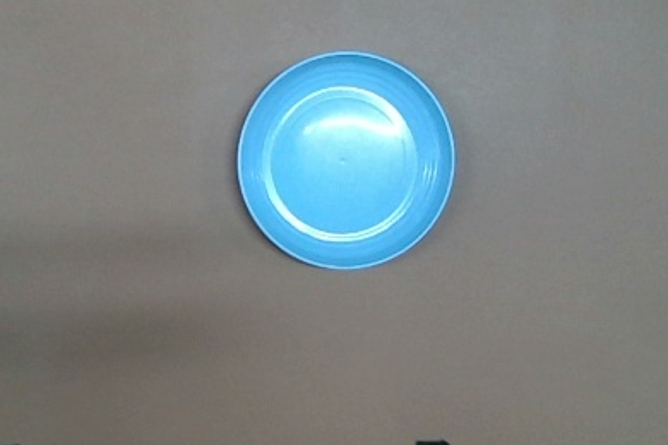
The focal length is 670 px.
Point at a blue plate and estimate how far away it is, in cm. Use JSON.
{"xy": [348, 158], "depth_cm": 62.0}
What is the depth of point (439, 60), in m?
0.62
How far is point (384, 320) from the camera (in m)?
0.64
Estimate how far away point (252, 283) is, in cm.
63.8
